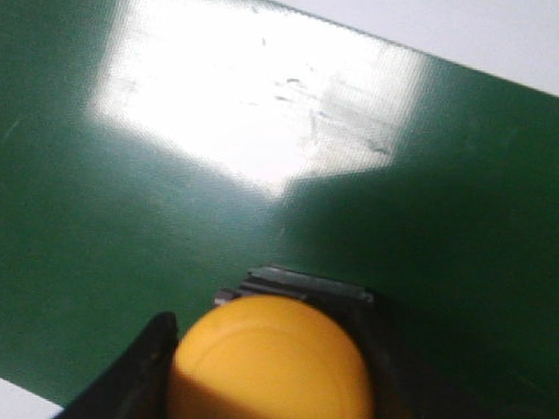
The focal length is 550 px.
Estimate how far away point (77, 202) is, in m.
0.182
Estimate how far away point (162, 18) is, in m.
0.176
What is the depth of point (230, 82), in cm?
17.3
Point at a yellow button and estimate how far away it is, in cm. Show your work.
Pixel: (269, 397)
Opposite edges: (169, 389), (370, 389)
Size in pixels = 370 - 169 = 201 px
Actual size: about 3.4 cm
Depth = focal length * actual size / size in pixels = 550 * 3.4 / 201 = 9.3 cm
